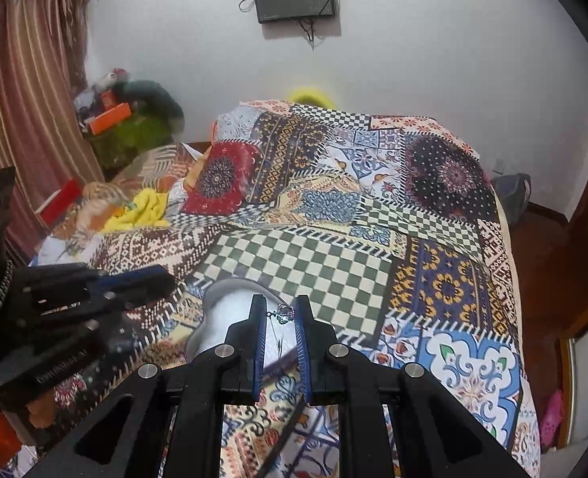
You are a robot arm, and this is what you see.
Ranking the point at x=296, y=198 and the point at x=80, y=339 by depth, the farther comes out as the point at x=296, y=198.
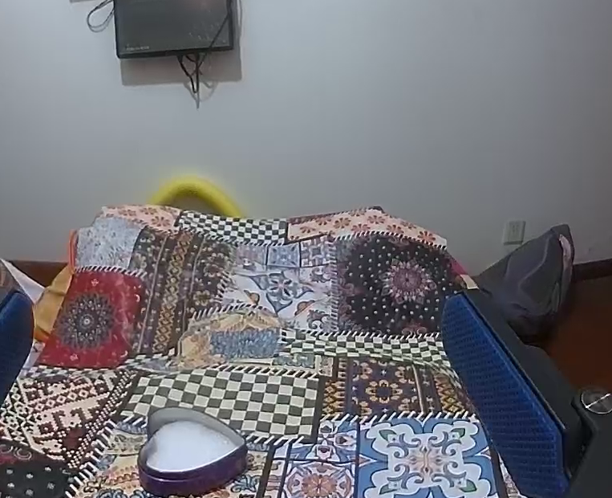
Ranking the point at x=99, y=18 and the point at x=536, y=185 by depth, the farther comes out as the point at x=536, y=185.
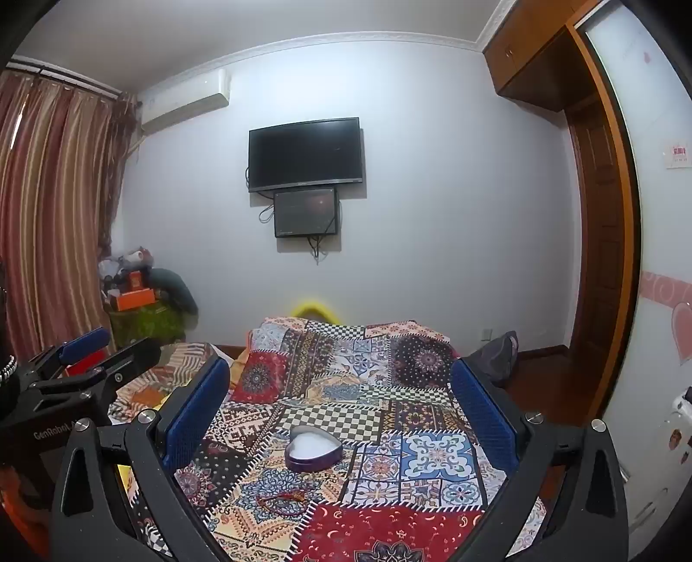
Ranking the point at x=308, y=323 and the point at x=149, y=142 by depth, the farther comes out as the point at x=149, y=142.
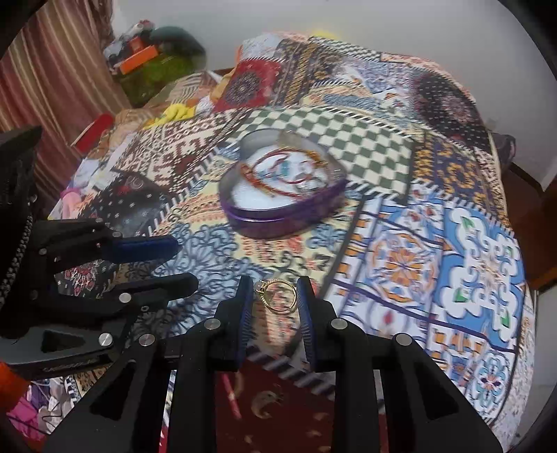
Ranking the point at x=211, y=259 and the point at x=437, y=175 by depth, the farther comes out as the point at x=437, y=175.
